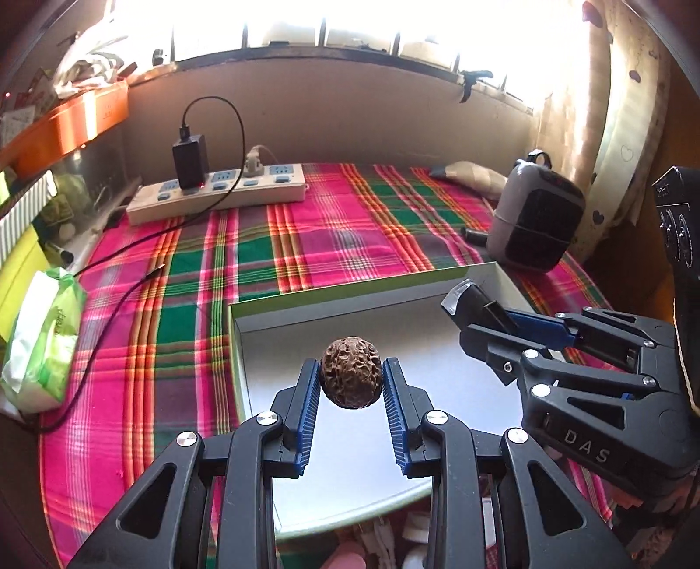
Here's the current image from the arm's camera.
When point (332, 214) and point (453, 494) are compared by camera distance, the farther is point (332, 214).
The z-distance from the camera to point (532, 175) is 8.4 inches.
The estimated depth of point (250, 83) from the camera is 13.3 inches.
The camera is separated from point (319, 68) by 13.6 inches.
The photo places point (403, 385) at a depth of 3.7 inches.
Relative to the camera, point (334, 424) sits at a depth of 6.3 inches.
